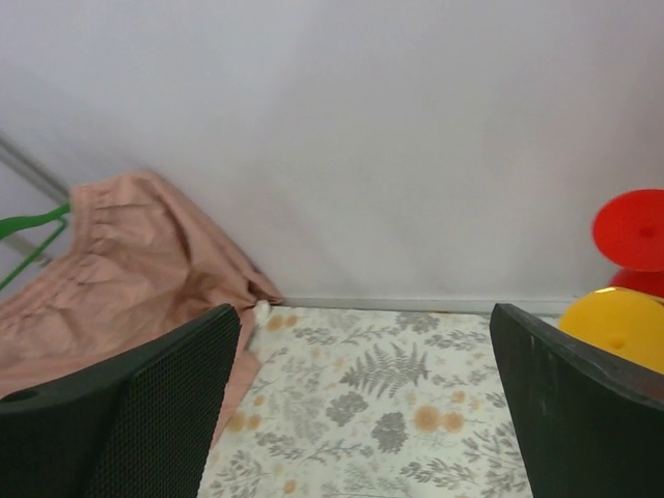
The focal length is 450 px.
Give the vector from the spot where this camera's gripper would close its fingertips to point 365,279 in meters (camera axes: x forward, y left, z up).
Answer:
(0.657, -0.051, -0.035)

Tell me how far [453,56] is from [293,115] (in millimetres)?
205

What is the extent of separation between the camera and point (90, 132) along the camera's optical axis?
0.696m

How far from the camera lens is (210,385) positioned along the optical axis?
12.5cm

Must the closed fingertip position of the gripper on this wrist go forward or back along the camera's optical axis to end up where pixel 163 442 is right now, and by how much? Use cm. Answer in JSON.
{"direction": "back", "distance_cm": 5.1}

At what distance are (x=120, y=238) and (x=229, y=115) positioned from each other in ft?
0.907

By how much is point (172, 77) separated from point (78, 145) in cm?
27.8

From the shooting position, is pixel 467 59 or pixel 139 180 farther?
pixel 139 180

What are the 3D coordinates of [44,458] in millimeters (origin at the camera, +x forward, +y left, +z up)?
(63, 39, -28)

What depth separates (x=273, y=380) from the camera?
83.9 cm

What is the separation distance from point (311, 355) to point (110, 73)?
0.541 m

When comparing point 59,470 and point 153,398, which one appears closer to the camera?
point 59,470

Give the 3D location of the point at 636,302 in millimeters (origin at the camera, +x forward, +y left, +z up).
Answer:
(280, -202, -35)

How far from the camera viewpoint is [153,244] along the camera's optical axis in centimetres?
73.9

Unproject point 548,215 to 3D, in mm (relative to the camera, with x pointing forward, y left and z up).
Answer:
(540, -270, 42)

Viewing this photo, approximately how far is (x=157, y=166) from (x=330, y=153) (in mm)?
301

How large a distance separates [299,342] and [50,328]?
0.400 meters

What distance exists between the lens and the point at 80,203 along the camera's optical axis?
0.659 m

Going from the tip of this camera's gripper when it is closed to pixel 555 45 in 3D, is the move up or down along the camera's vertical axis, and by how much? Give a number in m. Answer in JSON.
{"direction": "up", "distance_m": 0.199}

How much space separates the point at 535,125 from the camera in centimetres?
44.6

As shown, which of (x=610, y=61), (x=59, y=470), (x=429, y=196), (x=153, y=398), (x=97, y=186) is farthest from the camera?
(x=97, y=186)

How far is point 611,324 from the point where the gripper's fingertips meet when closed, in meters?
0.221

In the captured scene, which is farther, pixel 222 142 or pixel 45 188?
pixel 45 188

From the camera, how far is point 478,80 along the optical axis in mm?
428

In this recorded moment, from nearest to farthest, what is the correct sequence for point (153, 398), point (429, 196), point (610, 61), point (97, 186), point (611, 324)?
point (153, 398), point (611, 324), point (610, 61), point (429, 196), point (97, 186)

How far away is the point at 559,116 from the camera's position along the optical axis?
0.430m

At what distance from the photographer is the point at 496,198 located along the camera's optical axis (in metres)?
0.546
